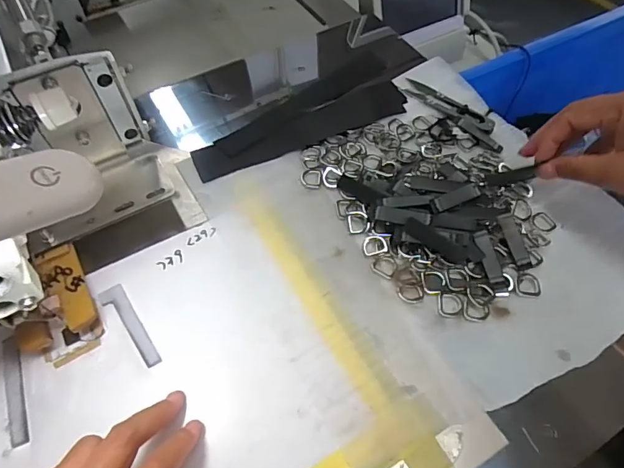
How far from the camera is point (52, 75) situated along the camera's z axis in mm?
289

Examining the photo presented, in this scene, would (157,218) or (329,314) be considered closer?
(329,314)

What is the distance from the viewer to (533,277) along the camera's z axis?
12.93 inches

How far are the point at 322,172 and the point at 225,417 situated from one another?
21.1 centimetres

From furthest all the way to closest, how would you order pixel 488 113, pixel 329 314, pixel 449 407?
pixel 488 113 > pixel 329 314 > pixel 449 407

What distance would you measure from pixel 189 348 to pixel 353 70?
1.050ft

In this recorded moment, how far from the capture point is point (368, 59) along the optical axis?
1.541ft

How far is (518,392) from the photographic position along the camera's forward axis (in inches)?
11.35

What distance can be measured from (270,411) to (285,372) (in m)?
0.026

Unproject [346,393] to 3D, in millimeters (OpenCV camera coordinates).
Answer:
(22, 104, 289)

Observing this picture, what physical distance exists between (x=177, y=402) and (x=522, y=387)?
223mm

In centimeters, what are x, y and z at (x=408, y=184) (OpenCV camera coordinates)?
(8.0, -4.1, 36.6)

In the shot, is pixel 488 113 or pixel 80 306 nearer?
pixel 80 306

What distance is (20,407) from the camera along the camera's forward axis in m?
0.285

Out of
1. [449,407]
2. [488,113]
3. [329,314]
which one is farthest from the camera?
[488,113]

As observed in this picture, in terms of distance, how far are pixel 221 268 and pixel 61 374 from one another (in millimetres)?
128

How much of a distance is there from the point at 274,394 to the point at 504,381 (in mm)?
151

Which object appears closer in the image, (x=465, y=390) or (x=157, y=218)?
(x=465, y=390)

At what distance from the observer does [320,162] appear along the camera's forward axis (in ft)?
1.291

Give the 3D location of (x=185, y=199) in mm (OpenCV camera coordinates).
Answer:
(-106, -29, 373)

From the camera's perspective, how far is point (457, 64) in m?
0.666

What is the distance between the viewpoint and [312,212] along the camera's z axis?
36.6cm

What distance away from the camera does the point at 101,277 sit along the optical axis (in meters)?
0.331
